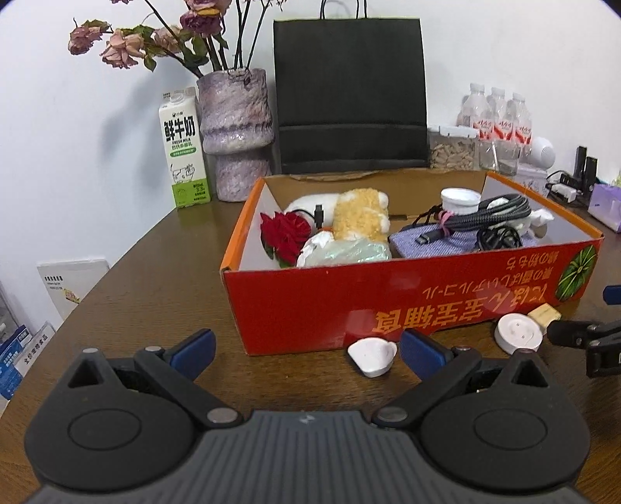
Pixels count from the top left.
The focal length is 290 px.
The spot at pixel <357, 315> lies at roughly 0.175 metres from the camera.
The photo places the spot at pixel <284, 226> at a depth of 0.254 metres.
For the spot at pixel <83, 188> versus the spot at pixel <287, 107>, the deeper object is the spot at pixel <83, 188>.
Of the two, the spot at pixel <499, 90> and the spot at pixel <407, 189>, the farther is the spot at pixel <499, 90>.
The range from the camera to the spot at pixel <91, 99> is 0.498 metres.
